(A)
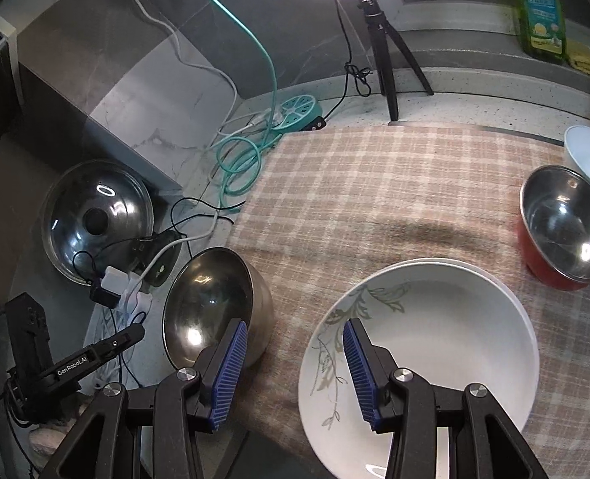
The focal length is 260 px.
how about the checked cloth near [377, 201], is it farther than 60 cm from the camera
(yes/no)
no
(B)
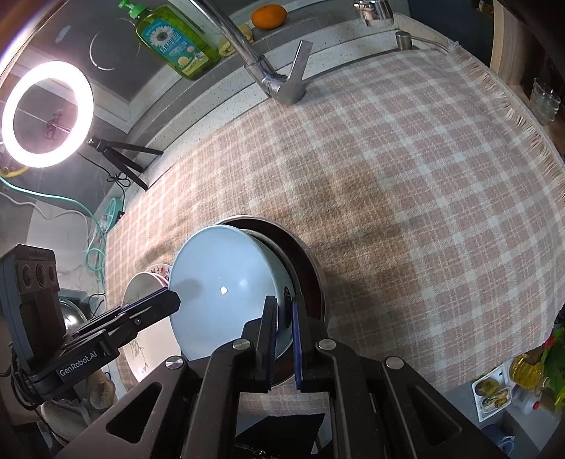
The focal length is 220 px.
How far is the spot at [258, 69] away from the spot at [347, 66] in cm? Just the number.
14
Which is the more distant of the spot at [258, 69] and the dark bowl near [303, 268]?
spot at [258, 69]
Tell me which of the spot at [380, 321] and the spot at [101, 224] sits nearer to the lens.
spot at [380, 321]
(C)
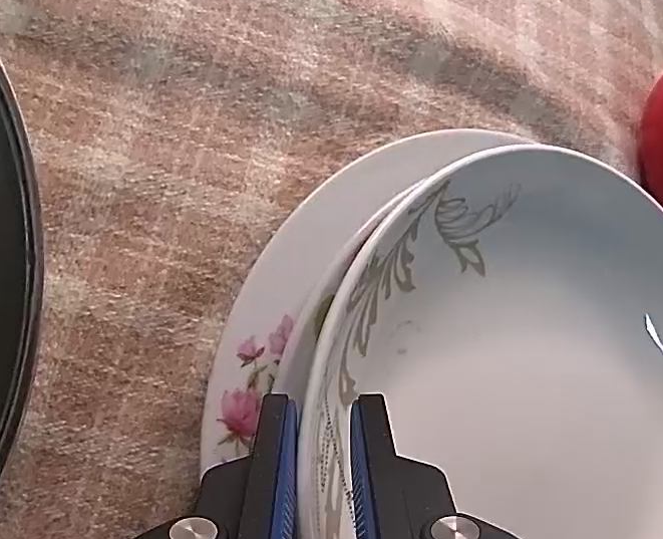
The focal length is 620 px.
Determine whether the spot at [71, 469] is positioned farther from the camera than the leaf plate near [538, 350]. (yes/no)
no
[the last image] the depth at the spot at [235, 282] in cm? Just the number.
18
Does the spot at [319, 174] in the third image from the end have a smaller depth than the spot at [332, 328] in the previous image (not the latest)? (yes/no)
no
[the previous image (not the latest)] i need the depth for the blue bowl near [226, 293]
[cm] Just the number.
16
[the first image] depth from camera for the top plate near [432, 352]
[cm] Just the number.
17
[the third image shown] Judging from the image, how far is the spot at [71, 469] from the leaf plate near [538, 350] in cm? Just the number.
14
